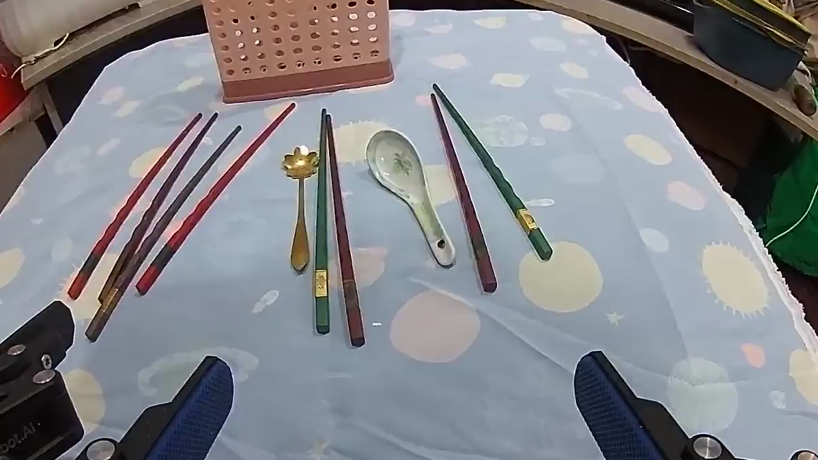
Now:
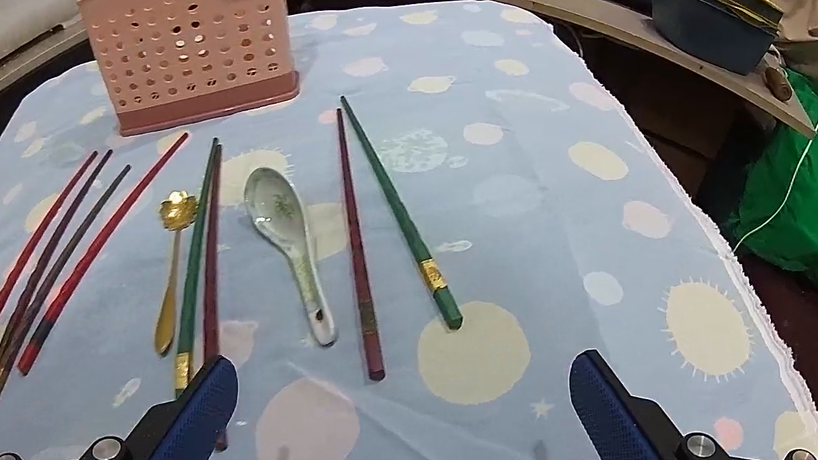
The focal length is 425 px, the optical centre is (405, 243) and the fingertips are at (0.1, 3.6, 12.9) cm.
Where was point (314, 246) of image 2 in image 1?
[431, 194]
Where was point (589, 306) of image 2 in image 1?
[645, 251]
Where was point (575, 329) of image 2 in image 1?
[635, 266]
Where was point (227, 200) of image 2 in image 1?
[343, 157]
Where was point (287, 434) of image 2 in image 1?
[419, 330]
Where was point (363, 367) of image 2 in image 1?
[478, 282]
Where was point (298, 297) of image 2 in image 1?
[420, 231]
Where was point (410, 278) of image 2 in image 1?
[509, 222]
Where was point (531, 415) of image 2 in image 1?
[607, 322]
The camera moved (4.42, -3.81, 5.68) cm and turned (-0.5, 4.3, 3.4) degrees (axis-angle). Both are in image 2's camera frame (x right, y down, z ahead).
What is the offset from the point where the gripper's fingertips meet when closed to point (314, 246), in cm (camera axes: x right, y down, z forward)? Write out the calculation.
In image 1: (431, 194)
Lens distortion: small
Without the rotation = (431, 194) rotated by (0.5, -4.3, -3.4) degrees = (396, 190)
Shift in x = 396 − 314 = 82 px
Pixels from centre = 396 − 405 = -9 px
Depth = (focal length × move right − pixels from centre × move ahead) / shift = (425 × 4.42 − (-9) × 5.68) / 82 = (1878.5 − (-51.12)) / 82 = 1929.62 / 82 = 23.5 cm
Right of the camera = (x − centre x) × depth / focal length = (314 − 405) × 23.5 / 425 = -5.0 cm
Down from the camera = (y − centre y) × depth / focal length = (246 − 243) × 23.5 / 425 = 0.2 cm
Offset = (right, down, depth) − fingertips = (-5.0, 0.2, 23.5) − (0.1, 3.6, 12.9) = (-5.1, -3.4, 10.6) cm
Between the fingers? no
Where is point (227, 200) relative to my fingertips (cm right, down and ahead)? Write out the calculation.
In image 1: (343, 157)
Lens distortion: too large to triangulate
Depth ≈ 27.2 cm
Right of the camera ≈ -12.2 cm
Down from the camera ≈ -3.0 cm
Offset = (right, down, depth) − fingertips = (-12.2, -3.0, 27.2) − (0.1, 3.6, 12.9) = (-12.3, -6.6, 14.3) cm
Between the fingers? no
